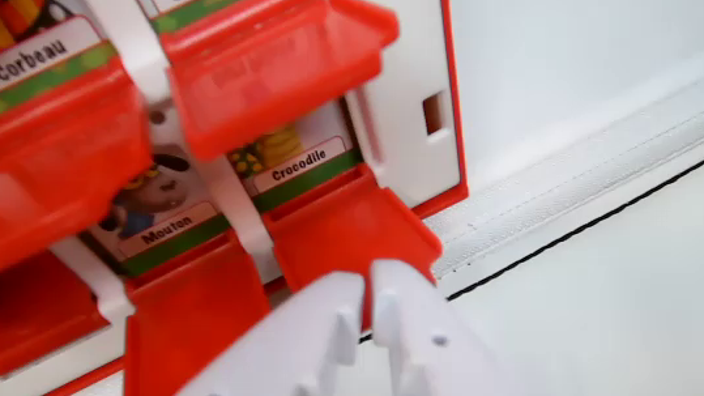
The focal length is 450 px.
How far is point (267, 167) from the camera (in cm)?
9.5
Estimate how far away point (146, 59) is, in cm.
6.8
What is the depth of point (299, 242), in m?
0.093
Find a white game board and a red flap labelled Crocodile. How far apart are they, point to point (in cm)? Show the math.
White game board: pixel (401, 64), depth ~ 8.2 cm
Red flap labelled Crocodile: pixel (350, 231), depth ~ 9.1 cm
Gap in the image plane ~ 3.2 cm
Depth gap = 9.1 - 8.2 = 0.9 cm
Total distance = sqrt(gap in the image plane**2 + depth gap**2) = sqrt(3.2**2 + 0.9**2) = 3.3 cm
